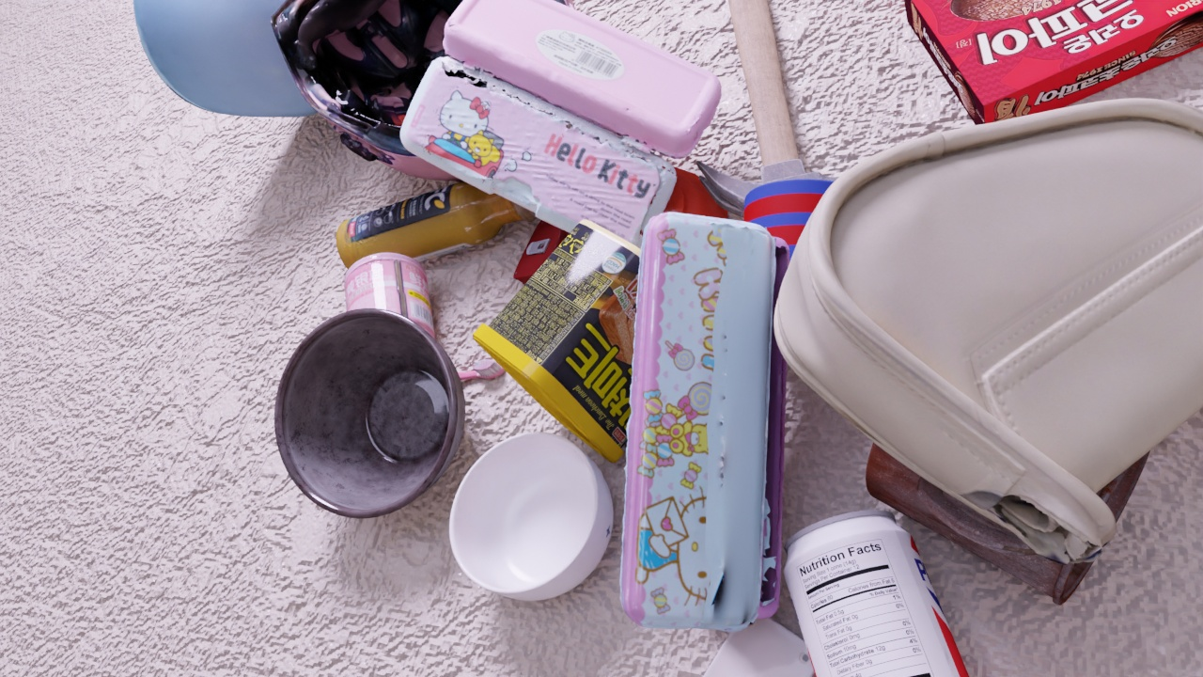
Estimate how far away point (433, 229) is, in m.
0.696
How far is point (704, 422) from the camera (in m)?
0.429
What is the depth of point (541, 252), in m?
0.662
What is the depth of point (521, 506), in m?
0.530
